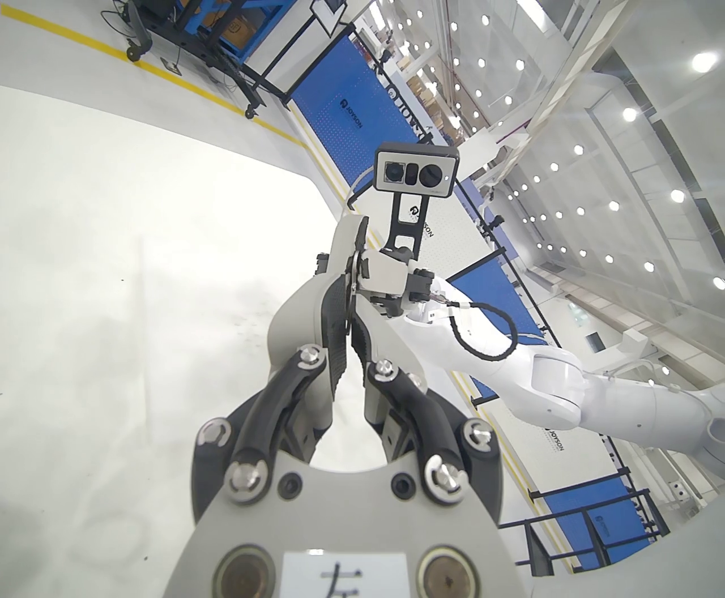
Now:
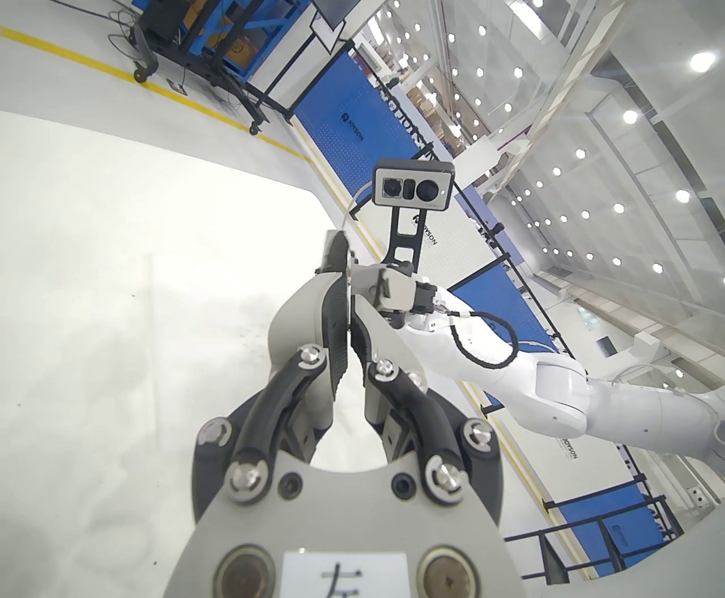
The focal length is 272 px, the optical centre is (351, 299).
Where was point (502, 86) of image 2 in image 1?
[503, 78]
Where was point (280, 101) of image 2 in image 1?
[277, 85]
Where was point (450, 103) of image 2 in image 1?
[450, 94]
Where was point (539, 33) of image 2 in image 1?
[542, 25]
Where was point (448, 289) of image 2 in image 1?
[447, 279]
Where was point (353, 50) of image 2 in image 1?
[354, 34]
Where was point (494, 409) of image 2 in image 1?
[485, 400]
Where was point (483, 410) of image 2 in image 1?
[474, 401]
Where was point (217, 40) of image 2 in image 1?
[214, 19]
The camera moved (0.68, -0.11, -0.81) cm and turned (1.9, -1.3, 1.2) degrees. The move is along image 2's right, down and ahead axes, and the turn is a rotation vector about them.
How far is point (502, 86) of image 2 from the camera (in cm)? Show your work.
Same point in image 1: (503, 78)
Lens distortion: too large to triangulate
Estimated depth ~ 484.4 cm
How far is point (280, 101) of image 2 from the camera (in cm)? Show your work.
Same point in image 1: (277, 85)
Lens distortion: too large to triangulate
Estimated depth ~ 314.5 cm
